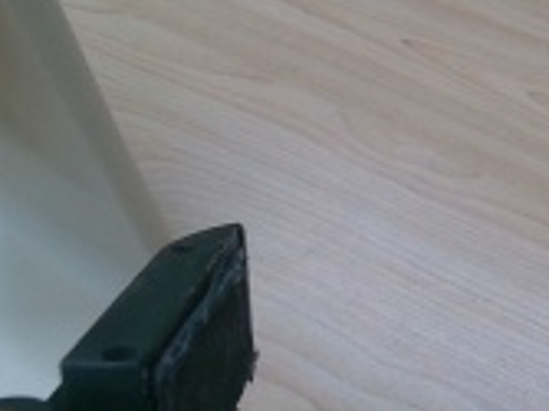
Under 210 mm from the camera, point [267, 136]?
no
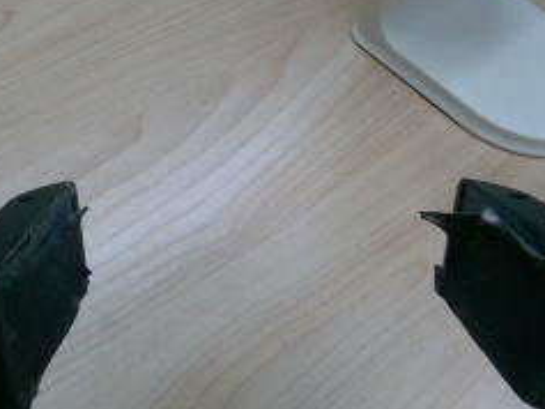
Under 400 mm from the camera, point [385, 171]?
yes
